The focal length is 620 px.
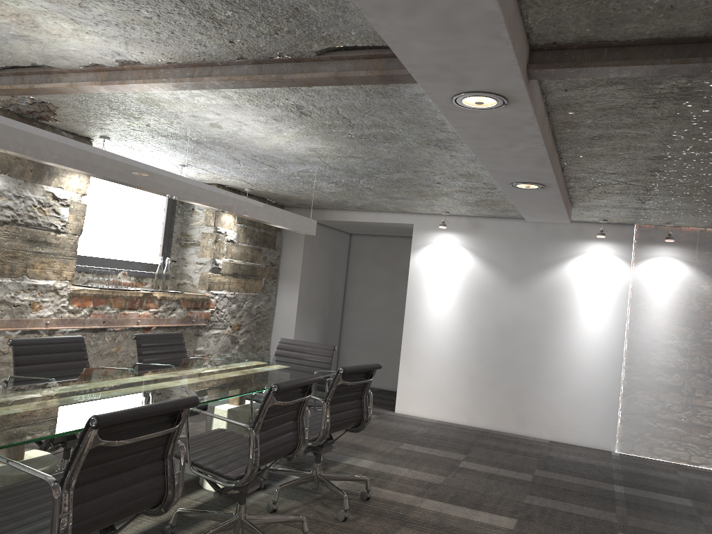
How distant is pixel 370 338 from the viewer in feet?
26.9

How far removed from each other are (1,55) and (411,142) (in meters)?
2.10

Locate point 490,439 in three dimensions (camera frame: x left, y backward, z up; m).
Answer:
(-1.26, -5.78, -1.61)

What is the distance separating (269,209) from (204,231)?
2321mm

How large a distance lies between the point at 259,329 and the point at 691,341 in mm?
5647

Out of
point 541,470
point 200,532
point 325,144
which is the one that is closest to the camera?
point 200,532

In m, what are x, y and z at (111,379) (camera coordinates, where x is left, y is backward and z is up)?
(1.18, -2.97, -0.55)

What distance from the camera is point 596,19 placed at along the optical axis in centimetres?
187

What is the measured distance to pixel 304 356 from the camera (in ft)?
15.1

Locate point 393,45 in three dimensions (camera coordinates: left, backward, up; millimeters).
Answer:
(-113, -1875, 673)

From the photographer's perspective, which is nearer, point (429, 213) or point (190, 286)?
point (190, 286)

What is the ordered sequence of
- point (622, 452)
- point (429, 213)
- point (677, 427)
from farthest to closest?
point (429, 213)
point (622, 452)
point (677, 427)

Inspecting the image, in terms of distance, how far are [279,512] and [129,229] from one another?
3090 mm

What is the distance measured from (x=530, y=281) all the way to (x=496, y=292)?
35 centimetres

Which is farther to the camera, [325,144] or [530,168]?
[325,144]

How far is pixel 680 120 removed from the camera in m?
2.47

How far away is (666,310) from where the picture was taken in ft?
7.74

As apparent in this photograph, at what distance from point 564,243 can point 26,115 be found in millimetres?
4734

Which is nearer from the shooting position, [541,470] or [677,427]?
[677,427]

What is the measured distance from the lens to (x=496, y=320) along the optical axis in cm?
626

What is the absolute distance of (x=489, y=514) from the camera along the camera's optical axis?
12.2ft

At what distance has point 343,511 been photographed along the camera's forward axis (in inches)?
133

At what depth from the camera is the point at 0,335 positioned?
3.92 metres
